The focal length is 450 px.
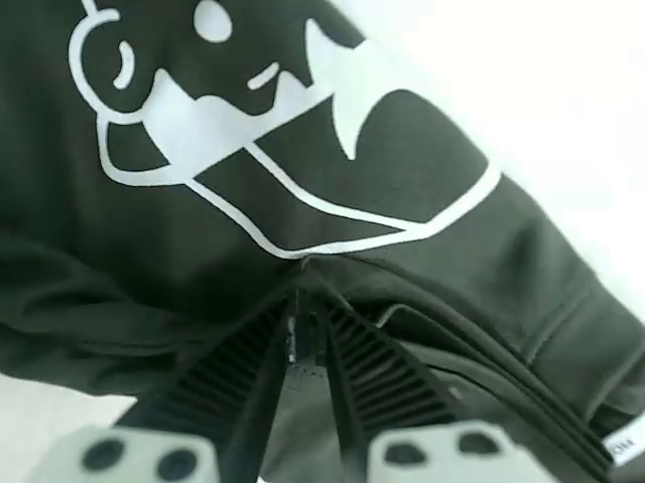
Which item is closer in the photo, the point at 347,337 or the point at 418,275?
the point at 347,337

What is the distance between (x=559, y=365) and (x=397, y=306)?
54 millimetres

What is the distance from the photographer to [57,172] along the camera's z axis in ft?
0.44

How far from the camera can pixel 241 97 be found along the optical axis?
0.12 m

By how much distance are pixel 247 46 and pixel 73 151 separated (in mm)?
59

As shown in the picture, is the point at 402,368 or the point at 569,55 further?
the point at 569,55

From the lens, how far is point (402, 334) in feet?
0.46

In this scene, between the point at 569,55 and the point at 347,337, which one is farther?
the point at 569,55

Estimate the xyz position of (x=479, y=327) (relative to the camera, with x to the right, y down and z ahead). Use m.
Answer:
(0.045, 0.026, 0.140)

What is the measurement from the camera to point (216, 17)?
122 millimetres

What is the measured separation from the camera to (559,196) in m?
0.14

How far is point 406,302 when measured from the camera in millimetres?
138

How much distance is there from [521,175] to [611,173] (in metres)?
0.03

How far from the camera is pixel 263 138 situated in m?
0.13

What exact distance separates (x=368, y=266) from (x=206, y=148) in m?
0.06

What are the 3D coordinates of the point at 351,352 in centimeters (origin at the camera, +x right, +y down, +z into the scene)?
(0.4, 2.5, 10.3)

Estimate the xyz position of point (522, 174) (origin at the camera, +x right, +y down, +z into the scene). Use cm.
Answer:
(5.9, -2.1, 14.1)

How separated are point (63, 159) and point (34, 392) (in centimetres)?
8.5

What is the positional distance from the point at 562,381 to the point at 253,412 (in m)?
0.10

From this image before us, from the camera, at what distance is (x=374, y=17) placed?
12.8cm

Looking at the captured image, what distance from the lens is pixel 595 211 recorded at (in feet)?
0.47
